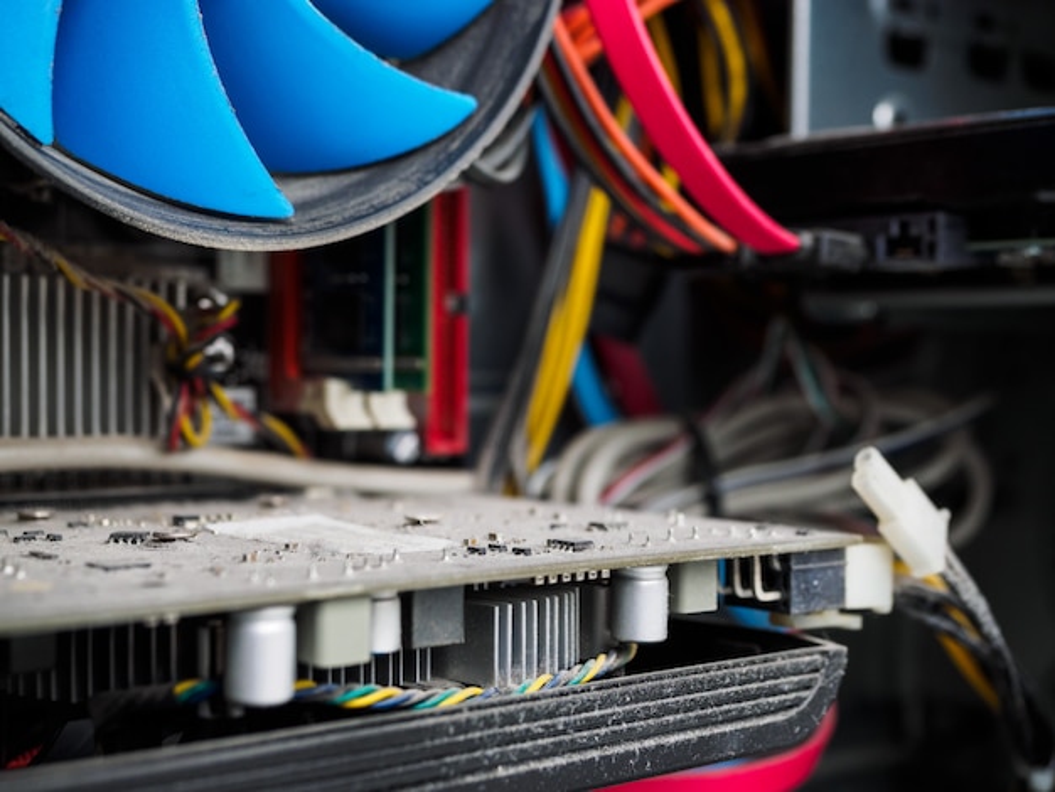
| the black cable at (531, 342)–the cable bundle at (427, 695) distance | 14cm |
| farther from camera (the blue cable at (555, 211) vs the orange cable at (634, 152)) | the blue cable |
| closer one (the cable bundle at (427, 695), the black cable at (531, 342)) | the cable bundle |
